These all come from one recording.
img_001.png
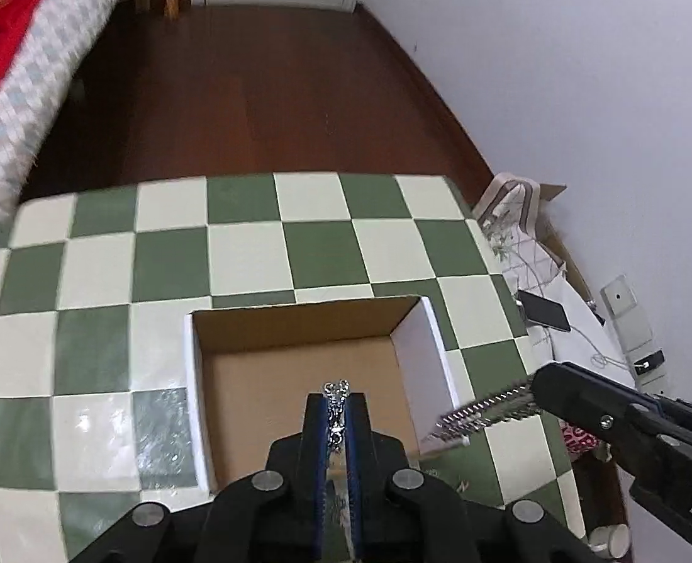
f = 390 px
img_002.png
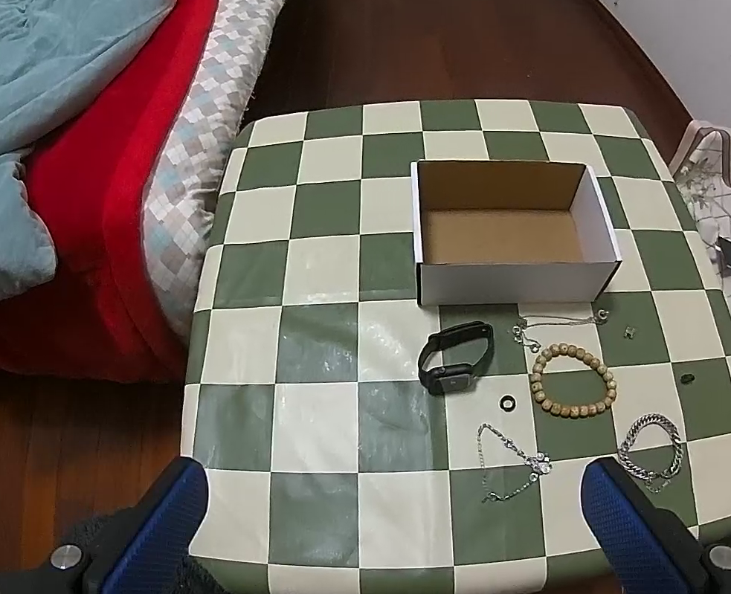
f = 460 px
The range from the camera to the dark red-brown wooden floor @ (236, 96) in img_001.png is 118.7 cm.
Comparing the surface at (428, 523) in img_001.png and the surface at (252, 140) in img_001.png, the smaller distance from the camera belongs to the surface at (428, 523) in img_001.png.
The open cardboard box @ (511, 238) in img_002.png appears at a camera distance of 44.9 cm.
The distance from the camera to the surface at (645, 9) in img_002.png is 113.2 cm.
